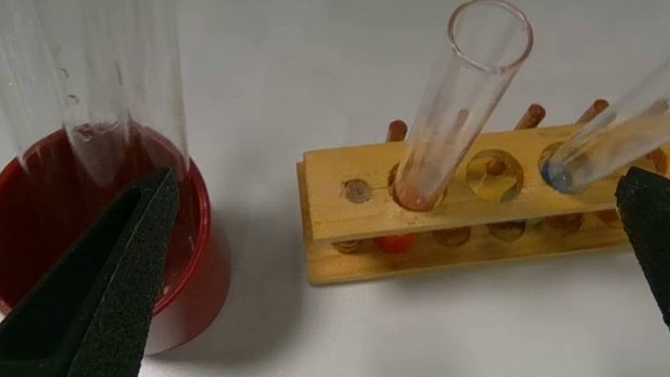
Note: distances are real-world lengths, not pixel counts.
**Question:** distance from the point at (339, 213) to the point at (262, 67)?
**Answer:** They're about 160 mm apart.

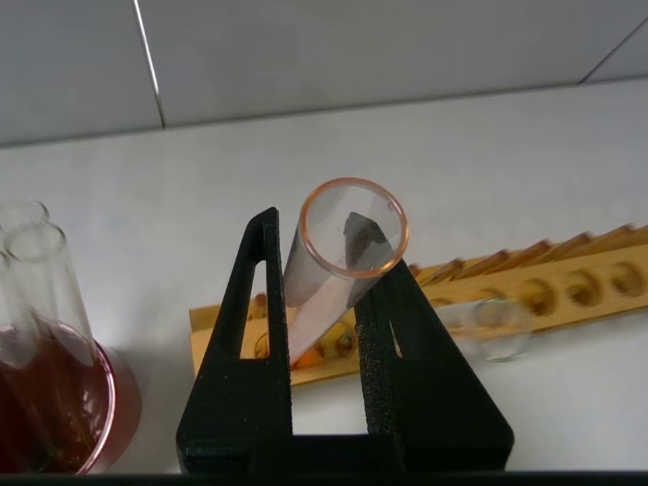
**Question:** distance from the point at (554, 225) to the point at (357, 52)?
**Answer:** They're about 223 mm apart.

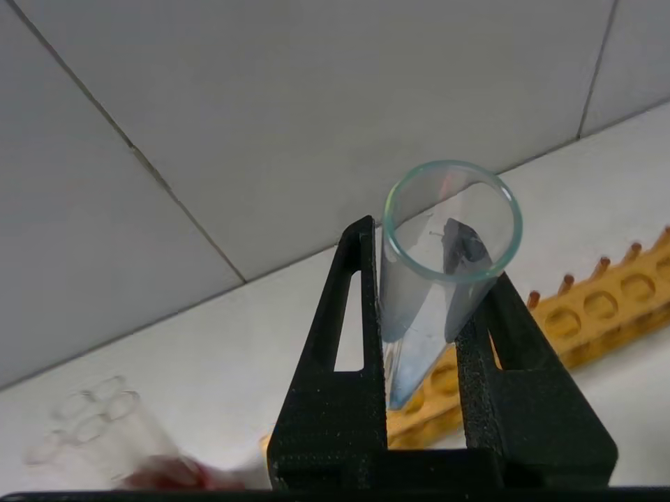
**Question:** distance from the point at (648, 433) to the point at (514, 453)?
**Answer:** They're about 355 mm apart.

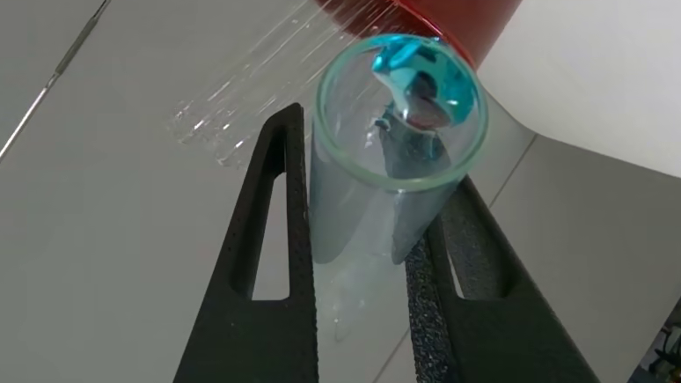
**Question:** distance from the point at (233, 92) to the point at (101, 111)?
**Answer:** They're about 99 mm apart.

